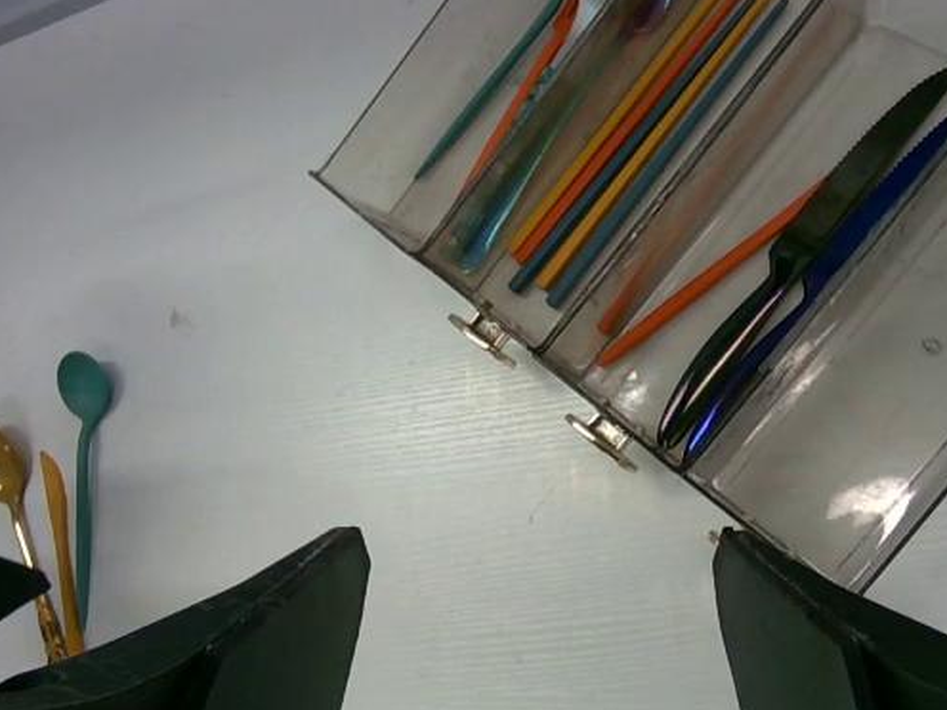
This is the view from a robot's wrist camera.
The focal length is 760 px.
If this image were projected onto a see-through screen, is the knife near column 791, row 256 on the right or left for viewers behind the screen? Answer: Left.
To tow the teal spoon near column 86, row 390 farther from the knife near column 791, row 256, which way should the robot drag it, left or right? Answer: Left.
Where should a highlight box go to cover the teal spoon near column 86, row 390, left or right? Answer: Left.
